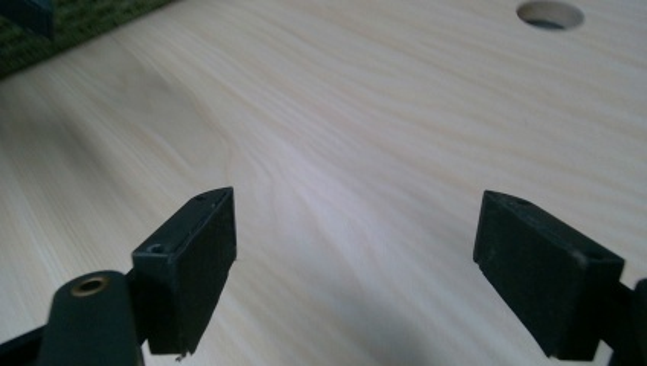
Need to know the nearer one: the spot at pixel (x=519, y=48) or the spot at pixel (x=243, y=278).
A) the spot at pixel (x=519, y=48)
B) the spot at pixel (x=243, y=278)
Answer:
B
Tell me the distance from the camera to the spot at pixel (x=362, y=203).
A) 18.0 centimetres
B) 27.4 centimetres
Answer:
A
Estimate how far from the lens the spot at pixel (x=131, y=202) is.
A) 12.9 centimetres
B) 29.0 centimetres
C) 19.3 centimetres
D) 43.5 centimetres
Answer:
C
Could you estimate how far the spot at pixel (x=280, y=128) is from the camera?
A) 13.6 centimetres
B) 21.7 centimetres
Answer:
B
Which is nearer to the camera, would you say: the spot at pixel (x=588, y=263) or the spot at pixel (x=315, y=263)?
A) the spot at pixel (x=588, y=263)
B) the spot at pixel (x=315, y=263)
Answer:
A
